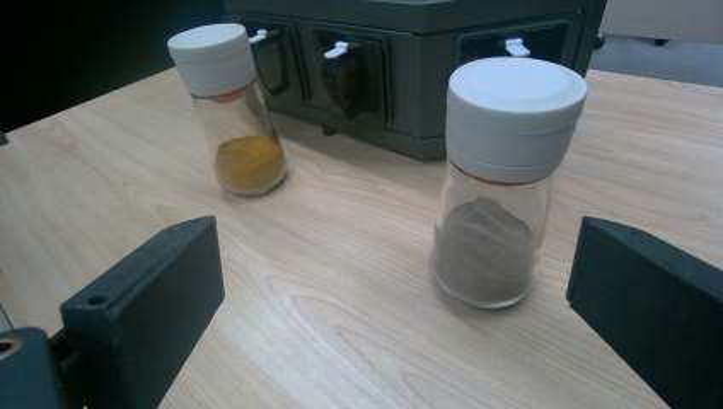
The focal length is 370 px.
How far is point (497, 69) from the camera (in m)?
0.17
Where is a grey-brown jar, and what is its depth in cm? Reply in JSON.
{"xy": [503, 183], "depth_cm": 17.0}
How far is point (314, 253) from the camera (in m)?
0.28
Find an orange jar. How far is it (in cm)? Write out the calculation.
Position in the image: (231, 108)
Endpoints: (203, 25), (255, 194)
Span in pixels = sqrt((255 - 203)^2 + (194 - 25)^2) = 177 px
True span: about 14.3 cm
Distance = focal length * true span / span in pixels = 370 * 14.3 / 177 = 29.9 cm
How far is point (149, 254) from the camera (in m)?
0.07
